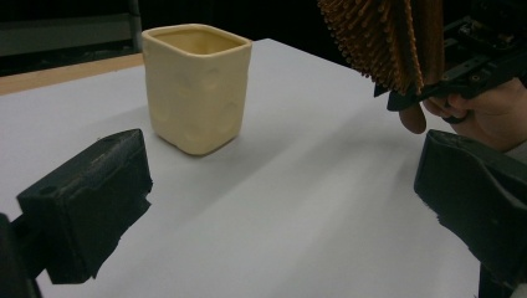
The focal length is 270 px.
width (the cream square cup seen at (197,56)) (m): 0.10
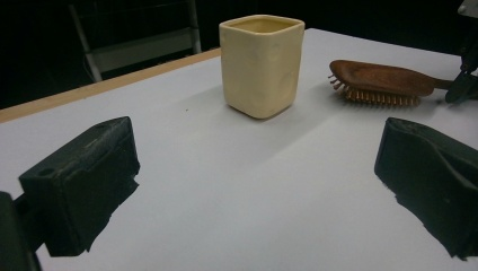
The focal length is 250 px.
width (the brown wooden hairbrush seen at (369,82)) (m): 0.05
